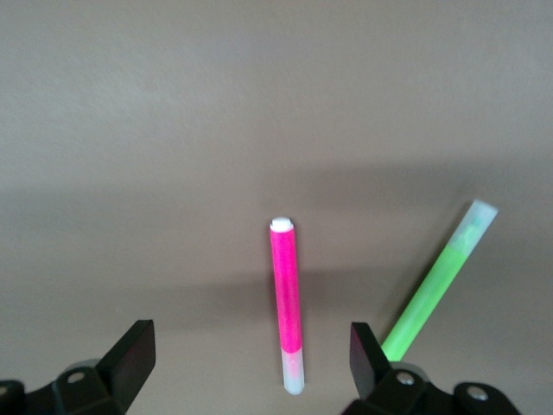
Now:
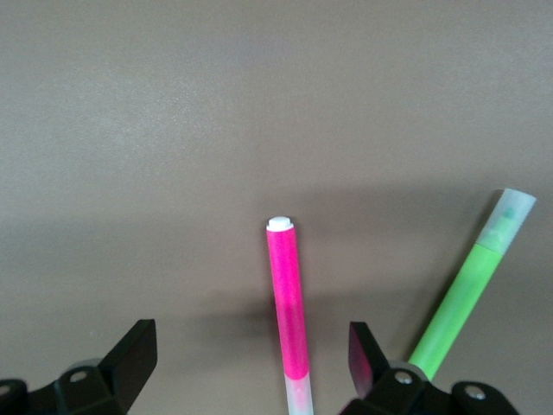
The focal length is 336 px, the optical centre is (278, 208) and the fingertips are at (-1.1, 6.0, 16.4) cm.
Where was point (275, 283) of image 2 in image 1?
[276, 273]
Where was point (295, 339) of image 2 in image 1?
[291, 320]
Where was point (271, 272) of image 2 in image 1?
[273, 264]
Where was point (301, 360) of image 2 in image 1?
[296, 337]
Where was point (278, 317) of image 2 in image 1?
[277, 301]
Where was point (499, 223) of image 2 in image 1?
[467, 229]
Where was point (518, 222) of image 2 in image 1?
[482, 229]
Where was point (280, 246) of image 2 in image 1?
[281, 245]
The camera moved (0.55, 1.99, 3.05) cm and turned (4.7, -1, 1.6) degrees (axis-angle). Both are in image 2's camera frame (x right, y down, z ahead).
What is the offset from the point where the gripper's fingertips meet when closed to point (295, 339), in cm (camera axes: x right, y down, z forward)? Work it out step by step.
Same point in image 1: (291, 320)
Lens distortion: small
With the camera's turn undone = (291, 320) rotated by (-4.7, 1, -1.6) degrees = (301, 351)
Shift in y = 351 - 339 = 12 px
Pixels from centre = 351 - 208 = 143 px
Depth = (focal length × move down - pixels from centre × move ahead) / shift = (336 × 1.99 - 143 × 3.05) / 12 = (668.64 - 436.15) / 12 = 232.49 / 12 = 19.4 cm
Right of the camera = (x - centre x) × depth / focal length = (295 - 278) × 19.4 / 336 = 1.0 cm
Down from the camera = (y - centre y) × depth / focal length = (339 - 208) × 19.4 / 336 = 7.6 cm
Offset = (right, down, depth) - fingertips = (1.0, 7.6, 19.4) - (-1.1, 6.0, 16.4) = (2.1, 1.6, 3.0) cm
Between the fingers? no
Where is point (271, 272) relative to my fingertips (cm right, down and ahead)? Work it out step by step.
Same point in image 1: (273, 264)
Lens distortion: small
With the camera's turn undone = (273, 264) rotated by (-4.7, 1, -1.6) degrees = (281, 293)
Shift in y = 293 - 272 = 21 px
Pixels from centre = 293 - 208 = 85 px
Depth = (focal length × move down - pixels from centre × move ahead) / shift = (336 × 1.99 - 85 × 3.05) / 21 = (668.64 - 259.25) / 21 = 409.39 / 21 = 19.5 cm
Right of the camera = (x - centre x) × depth / focal length = (271 - 278) × 19.5 / 336 = -0.4 cm
Down from the camera = (y - centre y) × depth / focal length = (272 - 208) × 19.5 / 336 = 3.7 cm
Offset = (right, down, depth) - fingertips = (-0.4, 3.7, 19.5) - (-1.1, 6.0, 16.4) = (0.7, -2.3, 3.1) cm
Between the fingers? no
